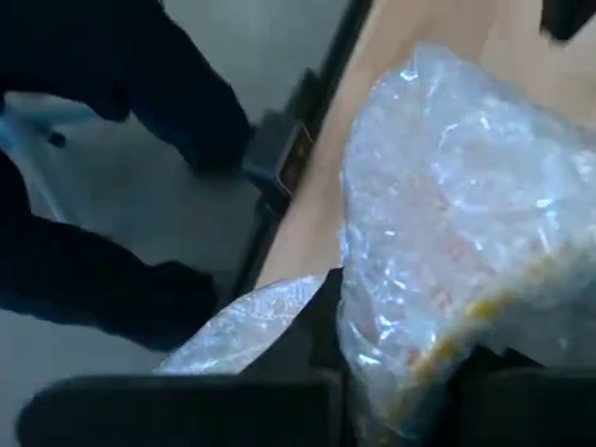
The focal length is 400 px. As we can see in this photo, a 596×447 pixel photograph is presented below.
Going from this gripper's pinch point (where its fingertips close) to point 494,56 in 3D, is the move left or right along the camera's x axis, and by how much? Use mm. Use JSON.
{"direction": "right", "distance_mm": 132}

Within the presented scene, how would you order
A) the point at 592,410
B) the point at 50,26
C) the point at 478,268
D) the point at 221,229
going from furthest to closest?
the point at 221,229
the point at 50,26
the point at 478,268
the point at 592,410

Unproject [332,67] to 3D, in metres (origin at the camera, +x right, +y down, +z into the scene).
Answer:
(0.028, -0.125, 0.321)

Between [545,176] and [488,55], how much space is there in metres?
0.28

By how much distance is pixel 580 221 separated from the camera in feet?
0.19

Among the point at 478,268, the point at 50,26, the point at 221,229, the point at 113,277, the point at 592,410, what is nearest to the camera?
the point at 592,410

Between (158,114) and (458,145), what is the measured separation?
772mm

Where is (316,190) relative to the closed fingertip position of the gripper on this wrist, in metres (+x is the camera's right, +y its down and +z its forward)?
(-0.005, -0.043, 0.192)

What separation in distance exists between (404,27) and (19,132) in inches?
39.99

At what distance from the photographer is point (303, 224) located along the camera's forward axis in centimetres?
29.7

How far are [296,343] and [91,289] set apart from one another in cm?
72.3

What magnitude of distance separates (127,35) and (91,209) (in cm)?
58.7

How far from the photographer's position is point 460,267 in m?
0.06

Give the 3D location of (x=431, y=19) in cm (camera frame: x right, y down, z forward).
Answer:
(10.7, -16.3, 31.3)

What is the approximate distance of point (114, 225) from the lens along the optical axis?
105.4 centimetres

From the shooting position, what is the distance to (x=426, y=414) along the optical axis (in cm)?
5.9

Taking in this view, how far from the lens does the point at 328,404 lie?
0.109ft

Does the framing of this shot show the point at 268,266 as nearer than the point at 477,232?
No

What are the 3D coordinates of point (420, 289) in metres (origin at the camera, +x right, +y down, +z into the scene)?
(0.020, 0.011, 0.064)

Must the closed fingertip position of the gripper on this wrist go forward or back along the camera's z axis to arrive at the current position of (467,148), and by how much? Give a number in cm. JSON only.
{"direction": "back", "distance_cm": 3.6}

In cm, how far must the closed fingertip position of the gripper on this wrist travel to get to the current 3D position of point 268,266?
19.2

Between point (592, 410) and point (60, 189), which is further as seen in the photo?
point (60, 189)

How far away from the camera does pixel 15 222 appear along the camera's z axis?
584 mm

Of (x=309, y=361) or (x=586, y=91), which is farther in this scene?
(x=586, y=91)

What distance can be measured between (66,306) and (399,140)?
28.68 inches

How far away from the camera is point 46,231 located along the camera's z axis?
63.8cm

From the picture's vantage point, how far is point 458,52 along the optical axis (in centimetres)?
30.3
